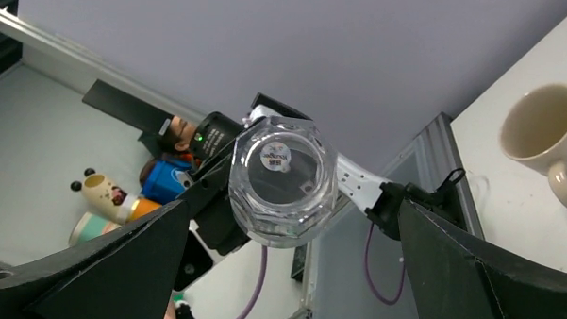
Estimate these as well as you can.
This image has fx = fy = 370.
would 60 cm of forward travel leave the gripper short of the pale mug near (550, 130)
Nope.
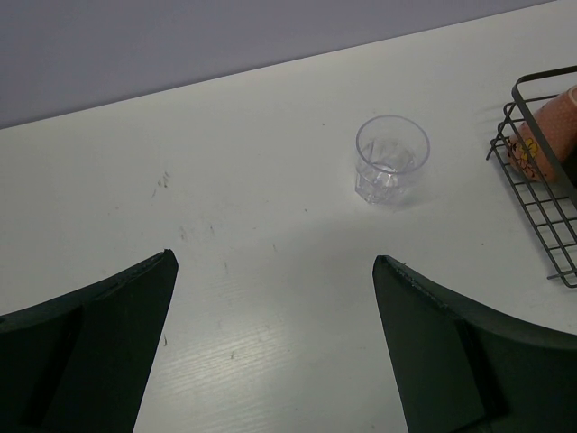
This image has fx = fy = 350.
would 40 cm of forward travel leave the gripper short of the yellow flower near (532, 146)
Nope.
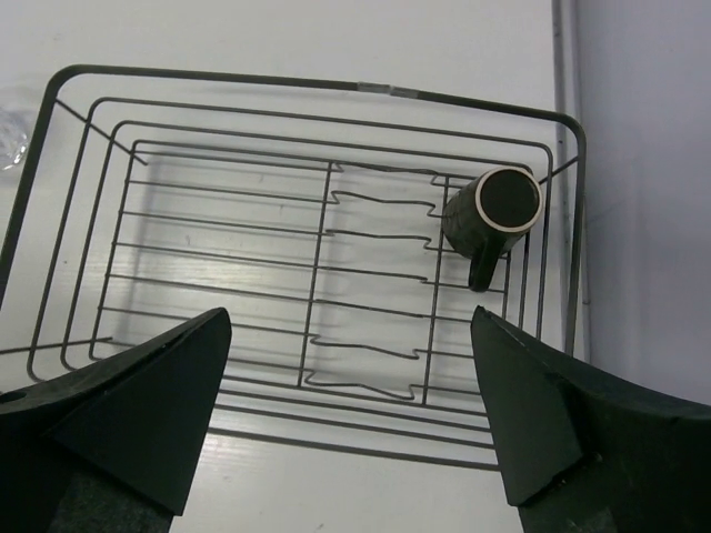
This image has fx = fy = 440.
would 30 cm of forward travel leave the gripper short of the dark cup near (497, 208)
Nope.
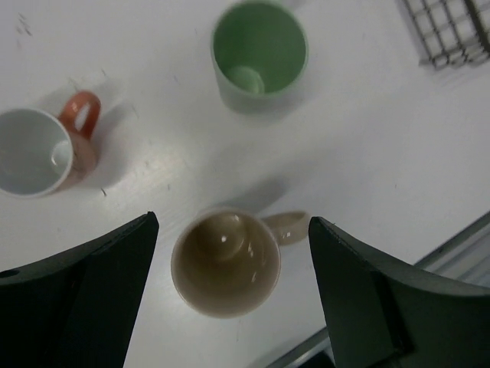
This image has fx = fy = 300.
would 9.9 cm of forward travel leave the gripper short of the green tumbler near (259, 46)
Yep.
